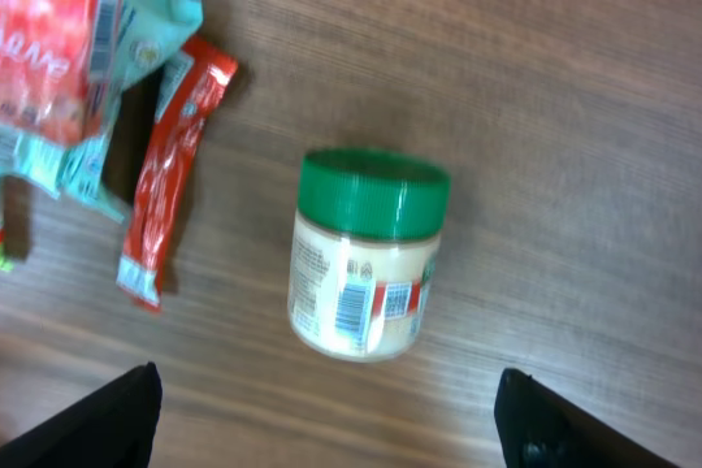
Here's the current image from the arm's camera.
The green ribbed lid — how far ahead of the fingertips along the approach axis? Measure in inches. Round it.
Roughly 3 in.
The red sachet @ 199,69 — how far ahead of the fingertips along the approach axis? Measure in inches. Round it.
Roughly 5 in.
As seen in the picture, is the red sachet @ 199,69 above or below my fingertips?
Above.
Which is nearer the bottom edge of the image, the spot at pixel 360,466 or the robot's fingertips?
The spot at pixel 360,466.
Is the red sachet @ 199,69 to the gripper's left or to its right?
Left.
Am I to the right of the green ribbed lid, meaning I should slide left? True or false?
False.
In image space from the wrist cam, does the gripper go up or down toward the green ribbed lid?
Up.
